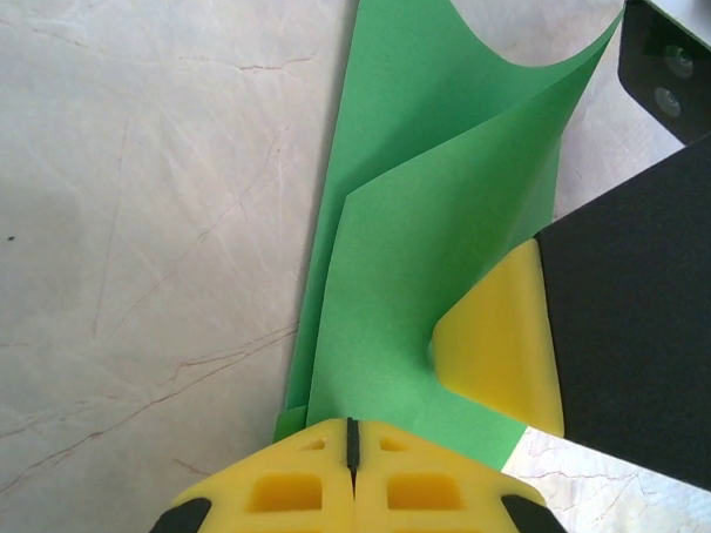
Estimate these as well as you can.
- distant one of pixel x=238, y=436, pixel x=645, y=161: Pixel x=645, y=161
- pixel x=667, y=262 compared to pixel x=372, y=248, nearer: Pixel x=667, y=262
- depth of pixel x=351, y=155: 10 centimetres
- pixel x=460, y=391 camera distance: 10 centimetres
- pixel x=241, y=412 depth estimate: 9 centimetres
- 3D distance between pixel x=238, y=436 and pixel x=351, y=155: 6 centimetres
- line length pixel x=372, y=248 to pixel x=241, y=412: 4 centimetres
